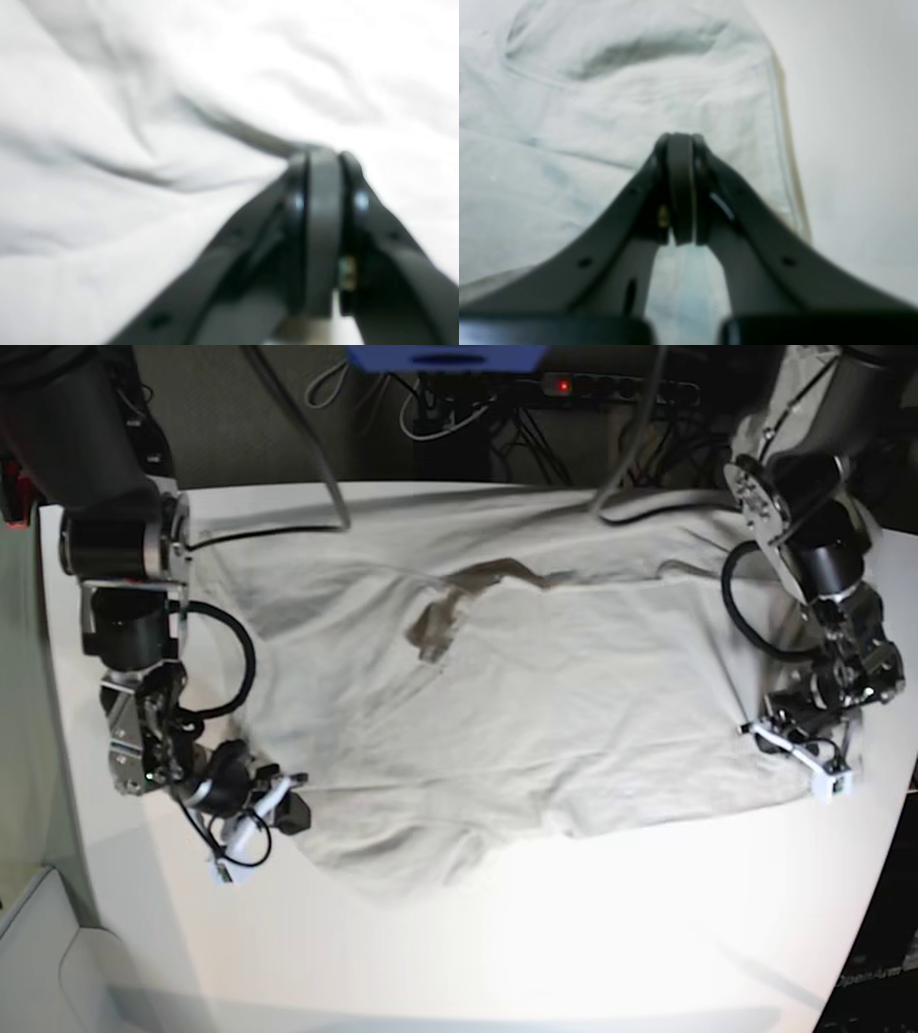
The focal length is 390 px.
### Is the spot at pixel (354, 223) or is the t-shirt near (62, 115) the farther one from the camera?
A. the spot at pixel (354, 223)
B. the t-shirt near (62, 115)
B

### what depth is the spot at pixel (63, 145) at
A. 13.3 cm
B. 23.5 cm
A

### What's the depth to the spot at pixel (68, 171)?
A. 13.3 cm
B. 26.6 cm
A

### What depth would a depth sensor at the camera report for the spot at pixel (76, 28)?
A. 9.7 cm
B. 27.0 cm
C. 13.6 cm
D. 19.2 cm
C

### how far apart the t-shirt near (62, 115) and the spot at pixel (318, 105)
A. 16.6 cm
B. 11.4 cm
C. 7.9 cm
C

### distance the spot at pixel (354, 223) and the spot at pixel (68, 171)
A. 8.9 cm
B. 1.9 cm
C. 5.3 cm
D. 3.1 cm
A

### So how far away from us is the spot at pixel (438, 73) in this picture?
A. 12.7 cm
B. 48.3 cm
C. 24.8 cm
A

